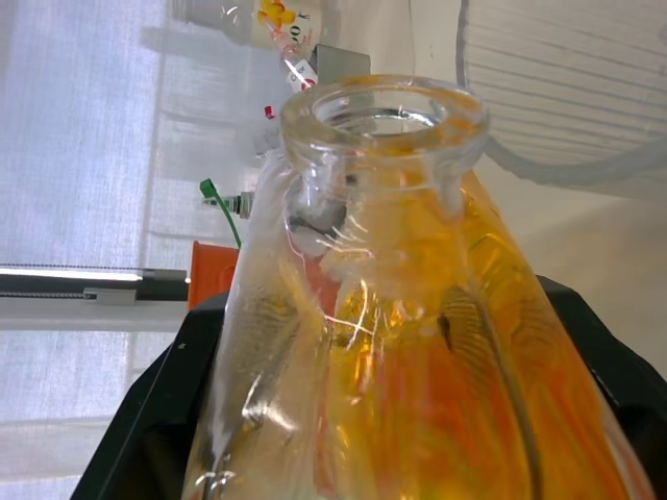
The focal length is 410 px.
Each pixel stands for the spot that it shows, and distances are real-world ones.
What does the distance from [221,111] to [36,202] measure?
0.36m

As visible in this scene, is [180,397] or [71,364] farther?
[71,364]

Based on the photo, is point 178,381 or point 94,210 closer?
point 178,381

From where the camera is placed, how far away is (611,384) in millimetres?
63

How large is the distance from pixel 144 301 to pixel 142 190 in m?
0.21

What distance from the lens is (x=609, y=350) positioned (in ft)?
0.22

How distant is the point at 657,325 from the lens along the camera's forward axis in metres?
0.13

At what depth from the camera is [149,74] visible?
2.622ft

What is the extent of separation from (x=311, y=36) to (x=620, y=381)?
512 mm

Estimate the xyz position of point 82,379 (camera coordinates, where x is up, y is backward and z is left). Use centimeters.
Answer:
(-20.4, -64.3, 38.6)

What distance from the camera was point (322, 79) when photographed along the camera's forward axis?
36.9cm

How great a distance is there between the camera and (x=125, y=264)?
0.70 m

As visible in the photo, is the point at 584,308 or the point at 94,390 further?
the point at 94,390

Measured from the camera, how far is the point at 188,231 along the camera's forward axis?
0.74 meters

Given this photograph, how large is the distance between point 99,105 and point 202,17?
15.41 inches

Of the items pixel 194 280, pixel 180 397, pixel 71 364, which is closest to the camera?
pixel 180 397

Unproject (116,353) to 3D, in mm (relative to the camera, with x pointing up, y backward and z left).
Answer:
(-168, -664, 344)

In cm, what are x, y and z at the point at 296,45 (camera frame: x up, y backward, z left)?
(24.5, -48.8, 3.8)

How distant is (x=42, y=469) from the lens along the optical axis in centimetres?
60.1

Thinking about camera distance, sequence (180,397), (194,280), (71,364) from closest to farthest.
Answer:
(180,397)
(194,280)
(71,364)

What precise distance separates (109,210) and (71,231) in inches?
2.74

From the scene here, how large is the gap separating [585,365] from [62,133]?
34.35 inches

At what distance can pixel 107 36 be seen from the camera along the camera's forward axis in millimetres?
785
